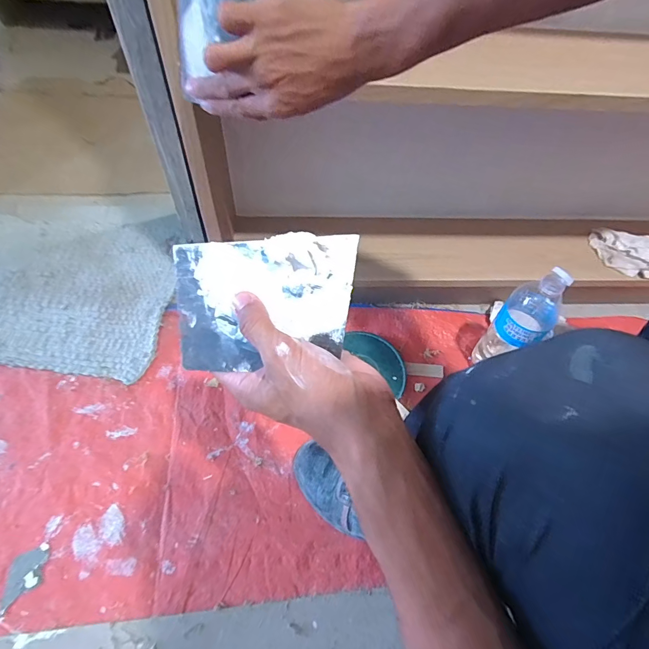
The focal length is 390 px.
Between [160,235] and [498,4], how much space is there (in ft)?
2.561

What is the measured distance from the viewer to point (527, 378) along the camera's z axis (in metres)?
0.193

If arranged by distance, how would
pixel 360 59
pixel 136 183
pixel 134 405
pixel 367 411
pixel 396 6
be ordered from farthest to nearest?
pixel 136 183
pixel 134 405
pixel 360 59
pixel 396 6
pixel 367 411

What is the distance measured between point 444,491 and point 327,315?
13.1 cm

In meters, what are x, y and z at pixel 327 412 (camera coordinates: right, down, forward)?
(0.002, 0.051, 0.226)

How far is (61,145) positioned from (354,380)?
3.955 ft

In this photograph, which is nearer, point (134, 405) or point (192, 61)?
point (192, 61)

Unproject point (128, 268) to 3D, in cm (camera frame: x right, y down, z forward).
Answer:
(-41.6, -11.8, 82.8)

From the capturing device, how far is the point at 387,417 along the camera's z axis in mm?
239

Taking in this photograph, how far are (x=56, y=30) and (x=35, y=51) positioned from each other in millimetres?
163

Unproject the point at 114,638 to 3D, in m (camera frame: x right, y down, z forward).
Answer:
(-0.272, 0.407, 0.507)

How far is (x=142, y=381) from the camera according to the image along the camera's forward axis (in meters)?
0.697

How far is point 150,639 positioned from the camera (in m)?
0.506

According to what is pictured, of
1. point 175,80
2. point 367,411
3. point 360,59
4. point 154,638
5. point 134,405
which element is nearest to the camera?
point 367,411

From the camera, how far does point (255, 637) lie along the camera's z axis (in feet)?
1.689

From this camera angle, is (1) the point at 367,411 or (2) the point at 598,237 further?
(2) the point at 598,237

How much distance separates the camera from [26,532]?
56.9 cm

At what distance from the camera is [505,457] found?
184mm

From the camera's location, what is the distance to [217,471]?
62.2cm

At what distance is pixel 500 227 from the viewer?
801 millimetres

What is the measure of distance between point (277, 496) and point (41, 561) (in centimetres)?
33.8

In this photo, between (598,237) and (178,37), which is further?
(598,237)

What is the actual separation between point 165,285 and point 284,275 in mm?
613
